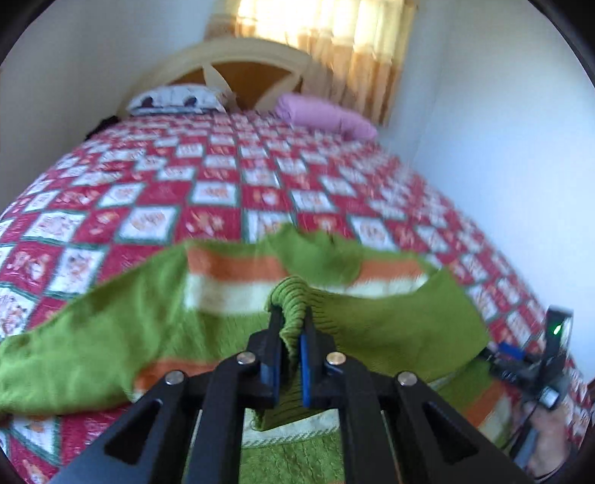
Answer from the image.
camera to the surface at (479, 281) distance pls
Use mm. Approximately 394 mm.
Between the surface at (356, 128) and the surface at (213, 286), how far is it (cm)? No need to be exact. It comes to 123 cm.
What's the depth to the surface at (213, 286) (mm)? 221 mm from the camera.
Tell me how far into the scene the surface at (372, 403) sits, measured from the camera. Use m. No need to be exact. It's 0.05 m away.
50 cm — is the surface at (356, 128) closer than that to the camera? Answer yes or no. no
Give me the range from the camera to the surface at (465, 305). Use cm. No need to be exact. The surface at (465, 305) sits about 26 cm away.
